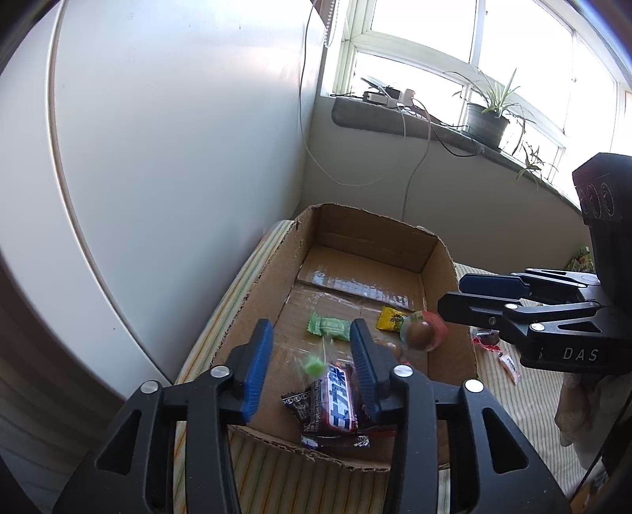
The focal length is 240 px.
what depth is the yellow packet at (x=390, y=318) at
around 23.1 cm
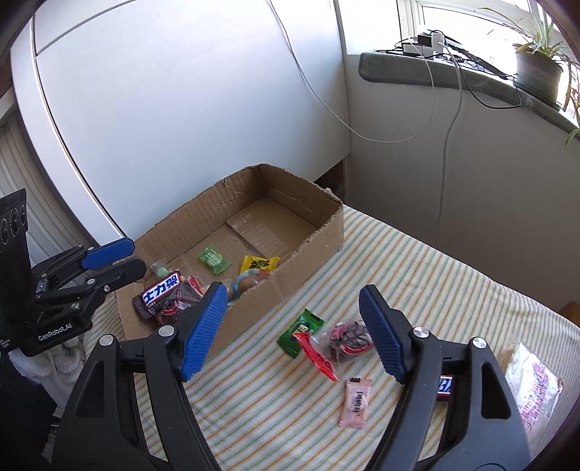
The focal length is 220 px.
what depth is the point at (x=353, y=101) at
around 51.8 cm
